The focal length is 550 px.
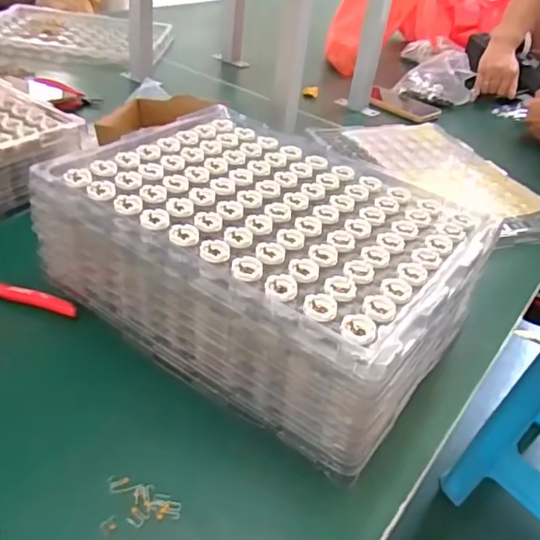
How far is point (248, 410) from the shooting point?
1.406 ft

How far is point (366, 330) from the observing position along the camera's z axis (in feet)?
1.195

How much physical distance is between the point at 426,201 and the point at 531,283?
21.8cm

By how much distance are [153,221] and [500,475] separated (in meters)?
1.046

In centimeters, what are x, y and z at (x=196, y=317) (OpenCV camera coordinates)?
(-5.6, 3.6, 41.8)

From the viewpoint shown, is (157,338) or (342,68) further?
(342,68)

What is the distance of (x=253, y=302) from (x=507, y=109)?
3.234ft

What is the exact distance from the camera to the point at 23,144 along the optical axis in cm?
60.1

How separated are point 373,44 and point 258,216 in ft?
2.073

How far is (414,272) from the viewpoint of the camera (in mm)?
423

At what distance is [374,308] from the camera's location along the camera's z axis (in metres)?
0.384

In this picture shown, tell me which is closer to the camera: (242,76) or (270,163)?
(270,163)

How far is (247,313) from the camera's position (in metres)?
0.380

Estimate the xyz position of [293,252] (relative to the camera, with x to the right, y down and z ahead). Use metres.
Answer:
(0.018, -0.013, 0.428)

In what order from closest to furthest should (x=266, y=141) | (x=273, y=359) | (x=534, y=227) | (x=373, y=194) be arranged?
(x=273, y=359)
(x=373, y=194)
(x=266, y=141)
(x=534, y=227)

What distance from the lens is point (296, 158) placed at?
0.573 meters

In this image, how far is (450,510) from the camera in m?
1.211

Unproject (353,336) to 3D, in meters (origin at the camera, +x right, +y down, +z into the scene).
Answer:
(0.055, 0.044, 0.362)

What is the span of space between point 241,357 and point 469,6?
1.372 m

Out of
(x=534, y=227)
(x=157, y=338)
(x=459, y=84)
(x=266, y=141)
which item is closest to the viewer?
(x=157, y=338)

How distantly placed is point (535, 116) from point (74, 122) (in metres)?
0.790

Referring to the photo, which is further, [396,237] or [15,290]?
[15,290]

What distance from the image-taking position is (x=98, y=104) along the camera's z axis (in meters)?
0.952
